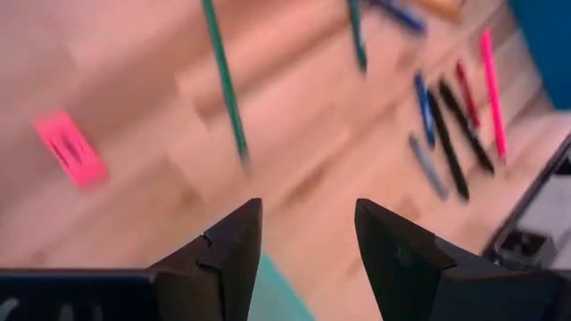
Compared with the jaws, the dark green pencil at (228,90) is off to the left.
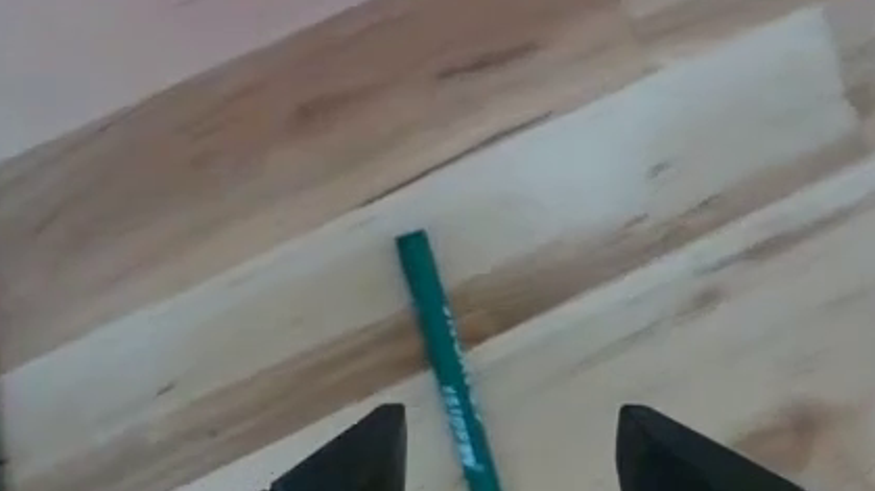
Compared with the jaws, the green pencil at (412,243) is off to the left.
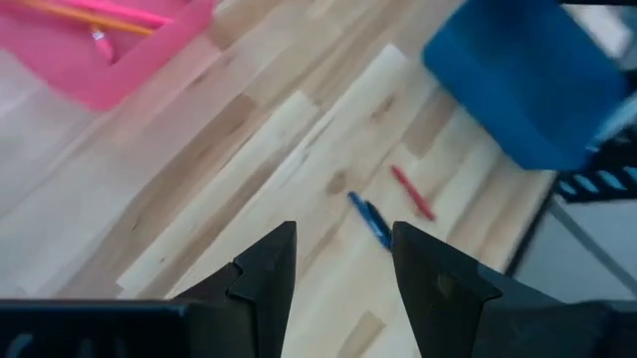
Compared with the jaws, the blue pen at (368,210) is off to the right.
